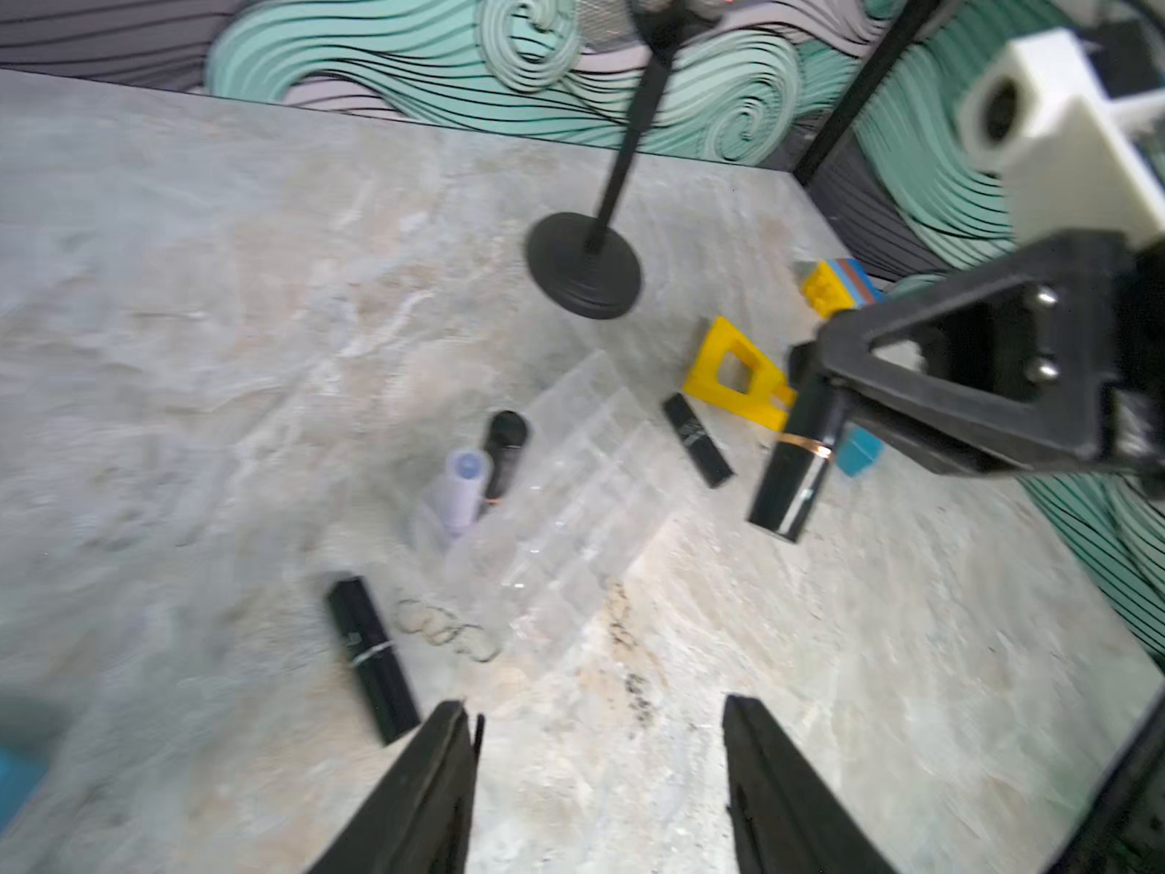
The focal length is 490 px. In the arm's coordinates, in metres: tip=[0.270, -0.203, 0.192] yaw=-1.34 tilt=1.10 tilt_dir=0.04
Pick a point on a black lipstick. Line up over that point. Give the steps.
Black lipstick: at (507, 454)
Going straight down, the gripper lands at: (469, 771)
Offset right in the picture ≈ -0.012 m (measured parallel to the ground, though from here the point appears right of the landing spot)
Offset up in the picture ≈ 0.112 m
Picture right, in the arm's axes = (cos(yaw), sin(yaw)) = (cos(-1.34), sin(-1.34)) = (0.229, -0.973)
Picture up, in the arm's axes = (-sin(yaw), cos(yaw)) = (0.973, 0.229)
Move = offset right × picture right + offset up × picture up = -0.012 × (0.229, -0.973) + 0.112 × (0.973, 0.229) = (0.106, 0.037) m
New position = tip + move = (0.270, -0.203) + (0.106, 0.037) = (0.376, -0.166) m
Length of the move = √(0.106² + 0.037²) = 0.112 m
Lined up already (within 0.02 m)? 0.112 ≥ 0.02, so no
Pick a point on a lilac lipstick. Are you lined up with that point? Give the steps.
Lilac lipstick: at (461, 492)
Going straight down, the gripper lands at: (469, 771)
Offset right in the picture ≈ -0.029 m
Offset up in the picture ≈ 0.090 m
Picture right, in the arm's axes = (cos(yaw), sin(yaw)) = (cos(-1.34), sin(-1.34)) = (0.229, -0.973)
Picture up, in the arm's axes = (-sin(yaw), cos(yaw)) = (0.973, 0.229)
Move = offset right × picture right + offset up × picture up = -0.029 × (0.229, -0.973) + 0.090 × (0.973, 0.229) = (0.081, 0.049) m
New position = tip + move = (0.270, -0.203) + (0.081, 0.049) = (0.351, -0.154) m
Length of the move = √(0.081² + 0.049²) = 0.095 m
Lined up (within 0.02 m)? 0.095 ≥ 0.02, so no
